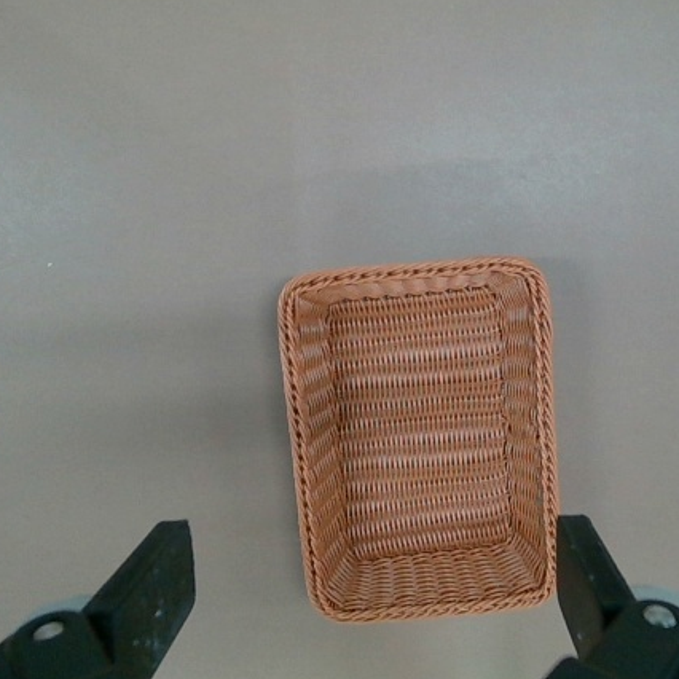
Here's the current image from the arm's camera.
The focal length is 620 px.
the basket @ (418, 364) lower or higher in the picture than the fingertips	higher
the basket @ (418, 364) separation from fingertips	45 cm
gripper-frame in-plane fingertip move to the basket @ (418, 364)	right by 2 cm and down by 5 cm
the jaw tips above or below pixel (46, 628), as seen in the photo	above
